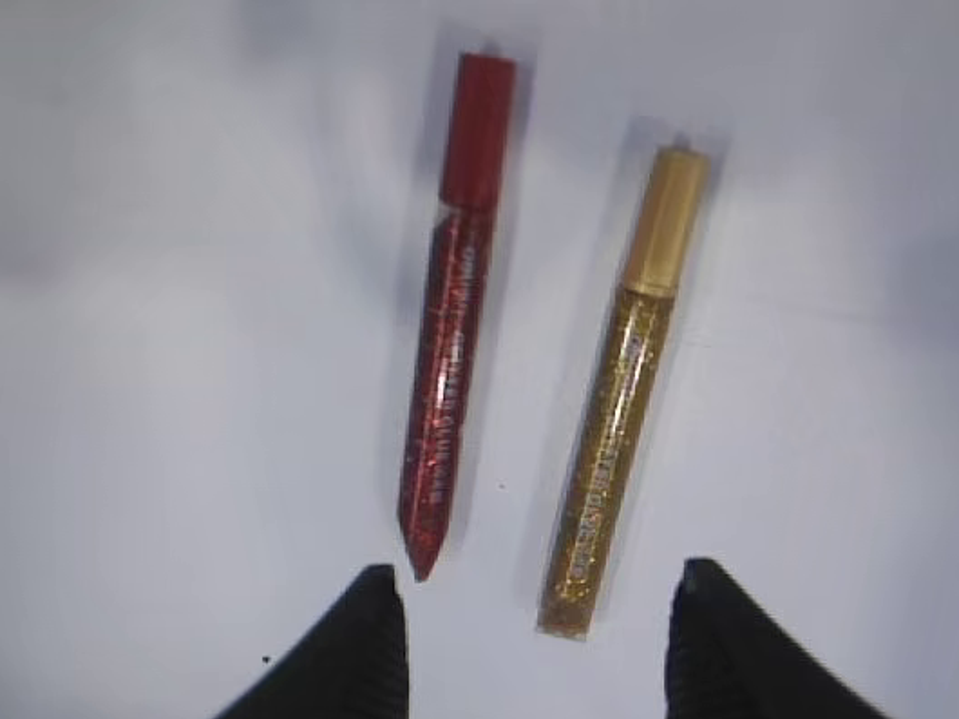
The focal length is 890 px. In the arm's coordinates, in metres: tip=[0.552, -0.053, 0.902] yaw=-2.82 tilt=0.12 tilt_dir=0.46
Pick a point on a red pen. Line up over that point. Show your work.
Red pen: pixel (449, 422)
Spot straight below the gripper: (577, 317)
Error right in the image ≈ -0.031 m
Error up in the image ≈ -0.024 m
Image right, in the arm's axes = (cos(yaw), sin(yaw)) = (cos(-2.82), sin(-2.82)) = (-0.949, -0.316)
Image up, in the arm's axes = (-sin(yaw), cos(yaw)) = (0.316, -0.949)
Move = error right × image right + error up × image up = -0.031 × (-0.949, -0.316) + (-0.024) × (0.316, -0.949) = (0.022, 0.033) m
Target = tip + move = (0.552, -0.053) + (0.022, 0.033) = (0.574, -0.020) m
Distance to move = √(0.022² + 0.033²) = 0.040 m
Lined up already (within 0.02 m)? 0.040 ≥ 0.02, so no
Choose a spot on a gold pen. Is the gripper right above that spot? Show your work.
Gold pen: pixel (623, 397)
Spot straight below the gripper: (577, 317)
Error right in the image ≈ 0.012 m
Error up in the image ≈ -0.015 m
Image right, in the arm's axes = (cos(yaw), sin(yaw)) = (cos(-2.82), sin(-2.82)) = (-0.949, -0.316)
Image up, in the arm's axes = (-sin(yaw), cos(yaw)) = (0.316, -0.949)
Move = error right × image right + error up × image up = 0.012 × (-0.949, -0.316) + (-0.015) × (0.316, -0.949) = (-0.016, 0.010) m
Target = tip + move = (0.552, -0.053) + (-0.016, 0.010) = (0.536, -0.043) m
Distance to move = √((-0.016)² + 0.010²) = 0.019 m
Lined up (within 0.02 m)? 0.019 < 0.02, so yes
